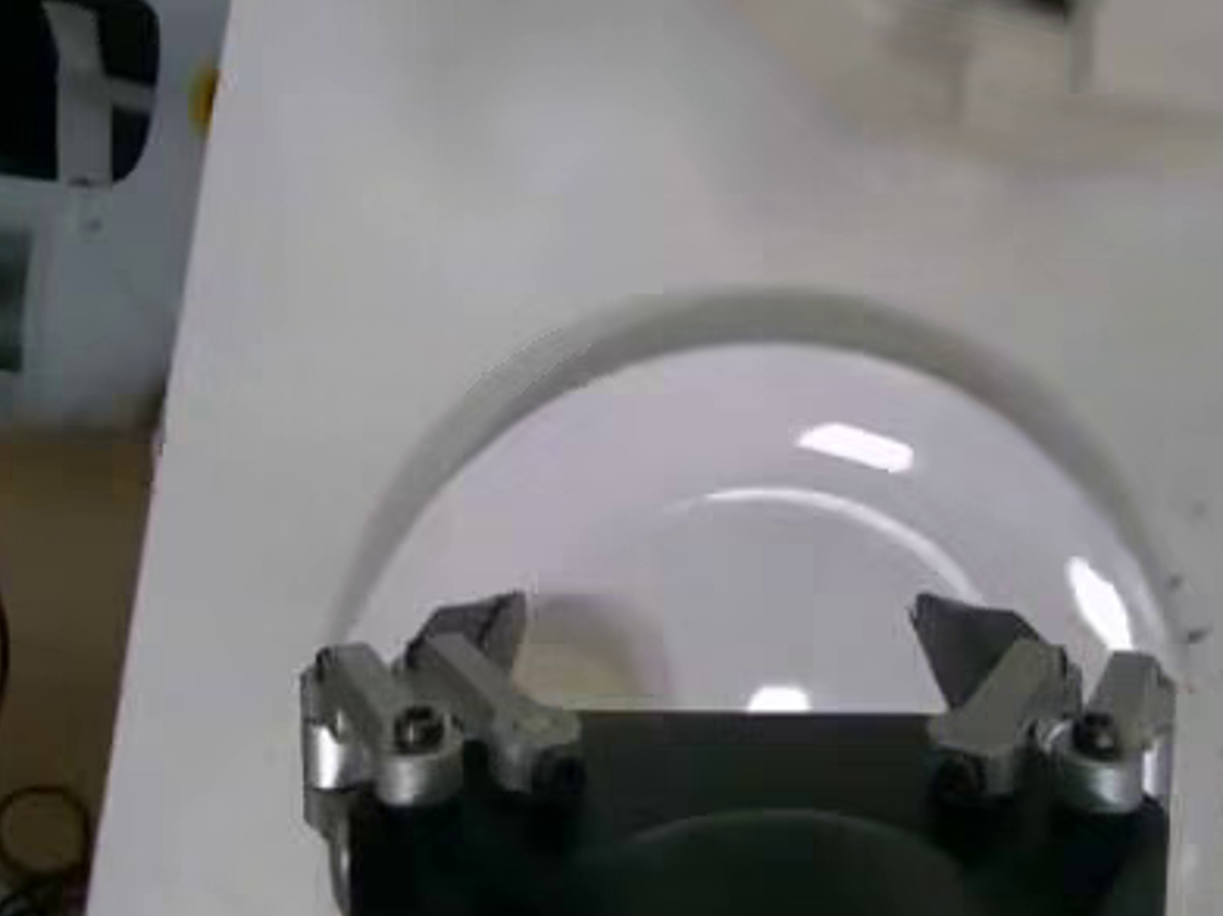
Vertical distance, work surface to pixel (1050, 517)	0.02 metres
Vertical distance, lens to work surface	0.40 metres
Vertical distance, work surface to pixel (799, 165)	0.00 metres
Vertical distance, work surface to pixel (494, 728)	0.26 metres
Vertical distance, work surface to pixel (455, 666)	0.25 metres
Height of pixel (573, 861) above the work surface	0.28 metres
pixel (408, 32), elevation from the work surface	0.00 metres
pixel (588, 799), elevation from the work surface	0.27 metres
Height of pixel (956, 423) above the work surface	0.03 metres
